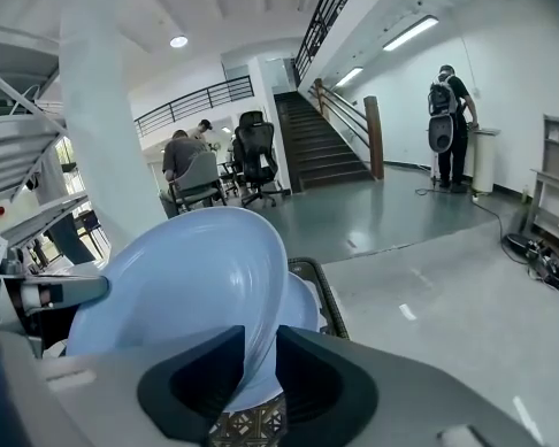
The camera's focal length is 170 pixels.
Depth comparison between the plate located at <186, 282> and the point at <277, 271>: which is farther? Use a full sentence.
Comparing the point at <277, 271> and the plate located at <186, 282>, the more distant object is the plate located at <186, 282>.
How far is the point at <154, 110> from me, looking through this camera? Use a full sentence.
The point at <154, 110> has a depth from the camera of 4.777 m.
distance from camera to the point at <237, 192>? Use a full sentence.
In camera coordinates, the point at <237, 192> has a depth of 3.605 m.
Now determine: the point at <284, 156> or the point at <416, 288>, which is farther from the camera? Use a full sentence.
Of the point at <284, 156> and the point at <416, 288>, the one sitting further away is the point at <284, 156>.
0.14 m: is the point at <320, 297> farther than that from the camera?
yes
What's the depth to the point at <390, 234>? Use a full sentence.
Measured from the camera, the point at <390, 234> is 1.116 m away.
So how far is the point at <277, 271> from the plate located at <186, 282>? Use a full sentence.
The straight-line distance between the point at <277, 271> and the plate located at <186, 282> is 0.086 m.
